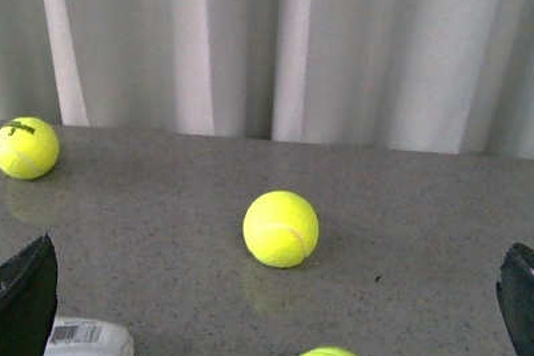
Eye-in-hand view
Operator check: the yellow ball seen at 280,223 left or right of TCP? Right
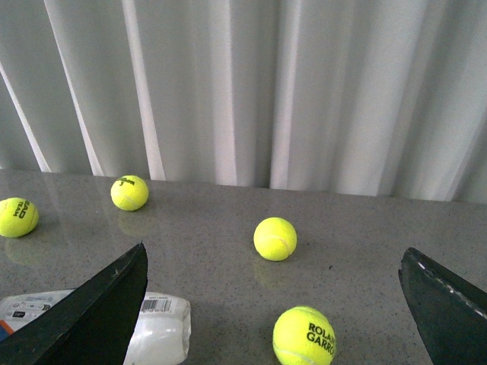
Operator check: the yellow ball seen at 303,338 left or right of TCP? Right
